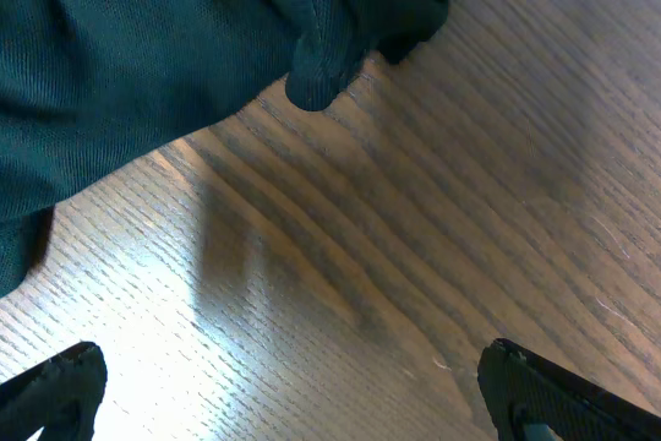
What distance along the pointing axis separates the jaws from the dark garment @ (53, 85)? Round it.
6 centimeters.
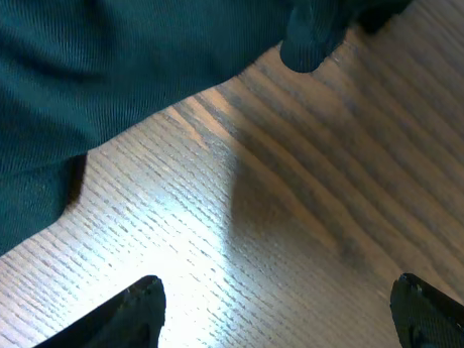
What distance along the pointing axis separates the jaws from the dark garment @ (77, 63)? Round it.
6 centimeters.
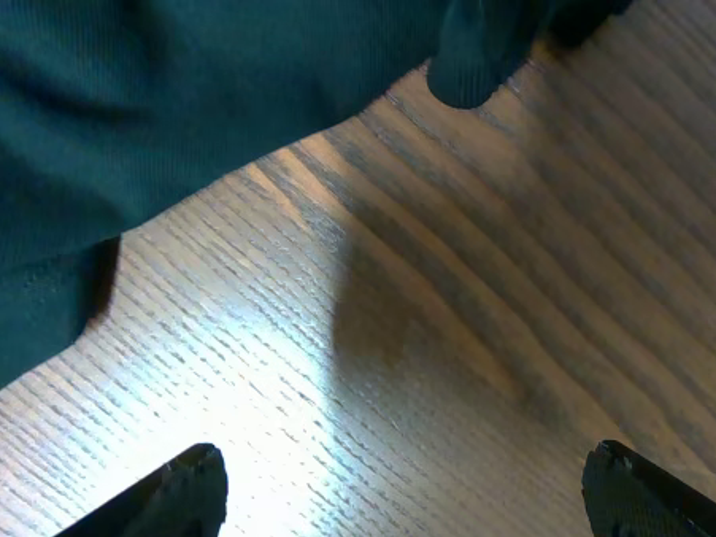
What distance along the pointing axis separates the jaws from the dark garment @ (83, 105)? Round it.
5 centimeters.
